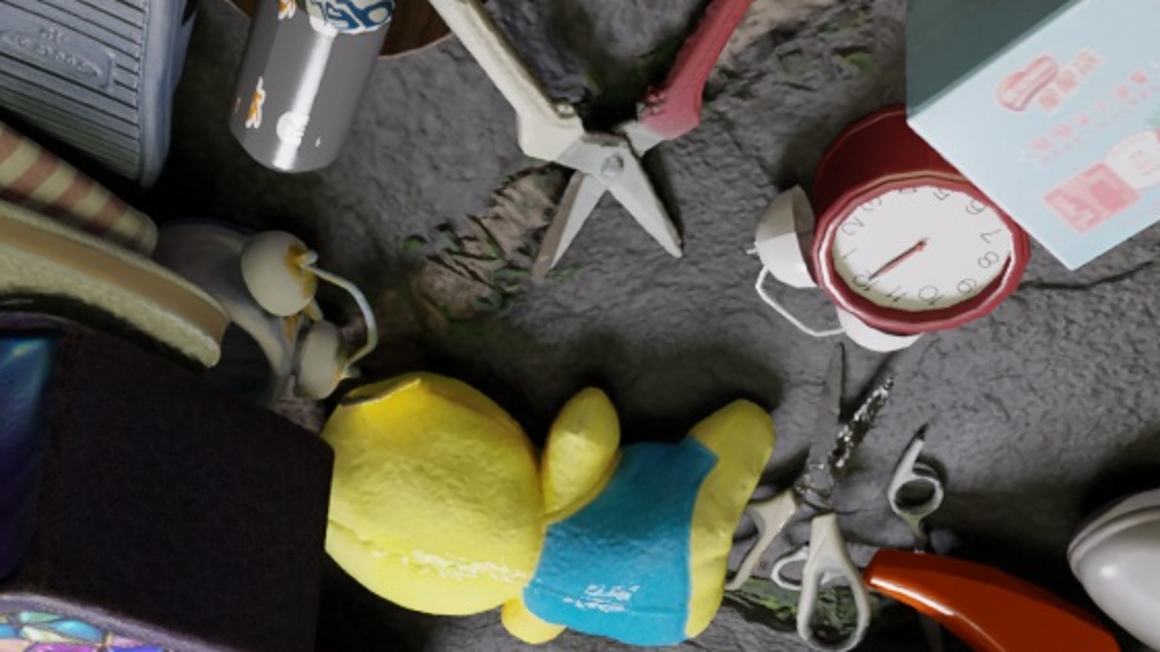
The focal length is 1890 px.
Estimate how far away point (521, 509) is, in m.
0.838
